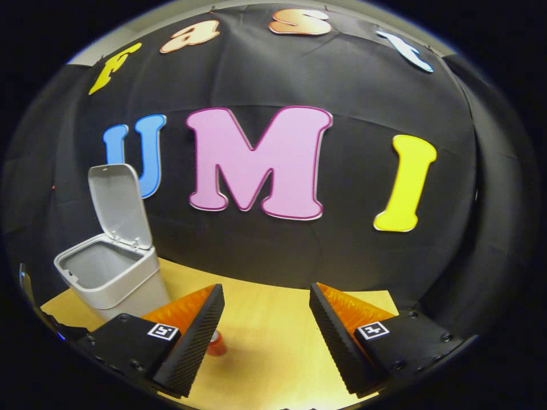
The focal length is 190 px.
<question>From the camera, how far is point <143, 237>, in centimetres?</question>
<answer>About 29.6 cm.</answer>
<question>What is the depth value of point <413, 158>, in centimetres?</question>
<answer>About 36.9 cm.</answer>
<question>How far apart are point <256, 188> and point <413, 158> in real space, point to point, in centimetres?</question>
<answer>About 45.1 cm.</answer>
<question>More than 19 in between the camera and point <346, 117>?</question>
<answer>No.</answer>
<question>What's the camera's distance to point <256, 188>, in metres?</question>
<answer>About 0.459 m.</answer>
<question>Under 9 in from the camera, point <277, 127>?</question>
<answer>No.</answer>
